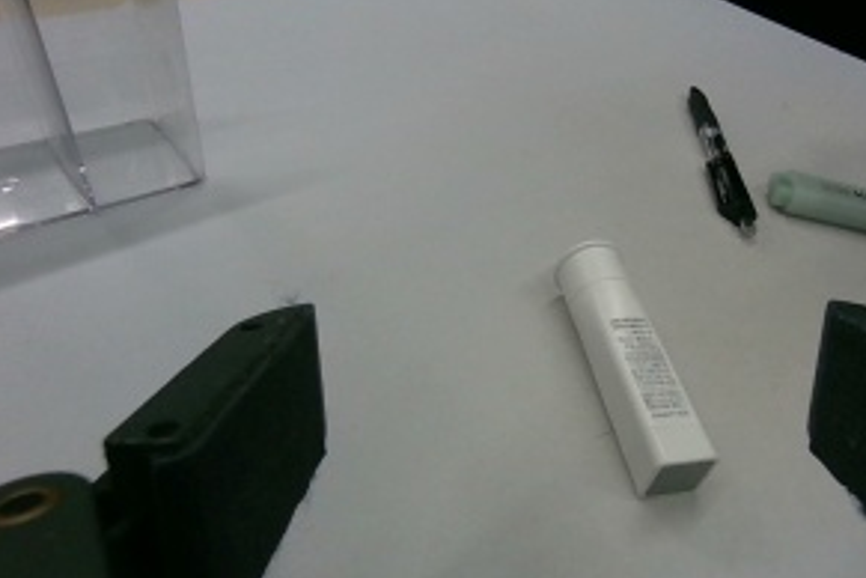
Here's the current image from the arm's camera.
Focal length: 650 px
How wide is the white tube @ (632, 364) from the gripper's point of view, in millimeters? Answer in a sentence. The span of the white tube @ (632, 364) from edge to edge is 24 mm.
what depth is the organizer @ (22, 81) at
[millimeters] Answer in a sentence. From the lens, the organizer @ (22, 81) is about 201 mm away.
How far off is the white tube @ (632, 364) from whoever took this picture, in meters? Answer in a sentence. The range from the camera to the white tube @ (632, 364) is 0.196 m.
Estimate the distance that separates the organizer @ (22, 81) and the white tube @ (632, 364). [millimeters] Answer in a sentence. The estimated distance from the white tube @ (632, 364) to the organizer @ (22, 81) is 210 mm.
